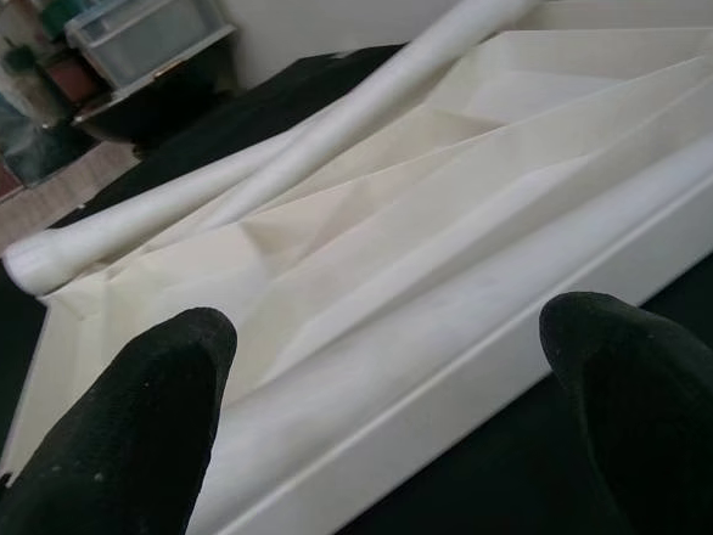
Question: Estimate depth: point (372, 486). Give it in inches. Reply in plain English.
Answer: The z-distance from the camera to point (372, 486) is 7.7 in.

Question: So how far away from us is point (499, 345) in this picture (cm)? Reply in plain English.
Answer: Point (499, 345) appears at a camera distance of 18.8 cm.

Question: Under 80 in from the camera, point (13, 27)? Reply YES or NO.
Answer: YES

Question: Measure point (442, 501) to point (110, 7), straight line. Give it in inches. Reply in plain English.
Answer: The vector from point (442, 501) to point (110, 7) has a length of 40.9 in.

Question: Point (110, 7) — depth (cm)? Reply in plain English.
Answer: The z-distance from the camera to point (110, 7) is 90.8 cm.

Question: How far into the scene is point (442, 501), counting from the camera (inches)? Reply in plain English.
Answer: The camera sees point (442, 501) at a depth of 7.6 in.

